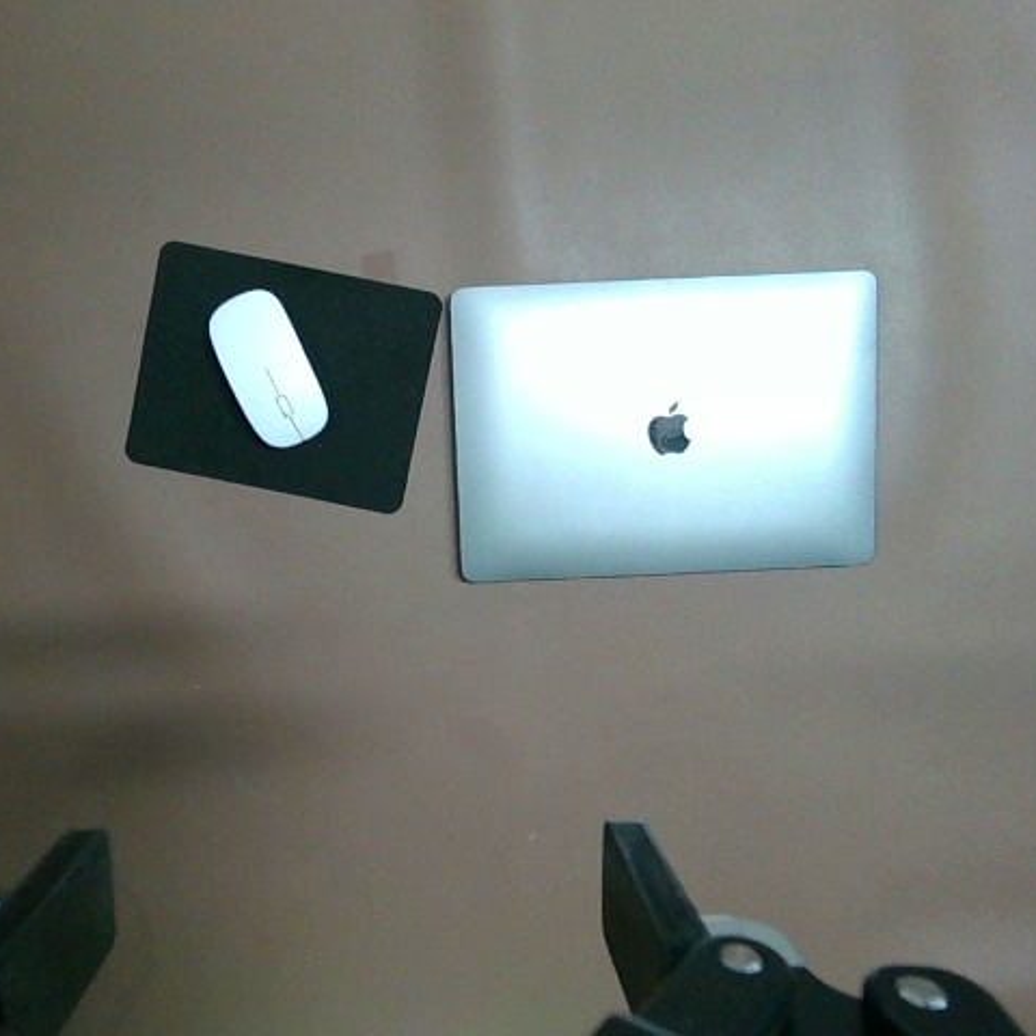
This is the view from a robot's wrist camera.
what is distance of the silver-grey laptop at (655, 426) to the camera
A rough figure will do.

Maybe 0.60 meters.

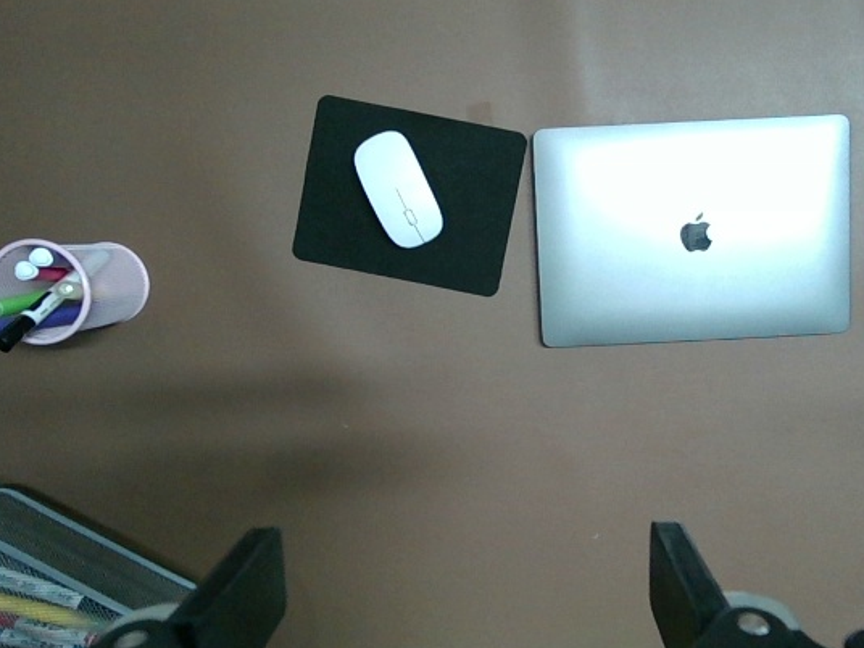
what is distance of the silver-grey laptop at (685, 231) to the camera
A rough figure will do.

Maybe 0.60 meters.

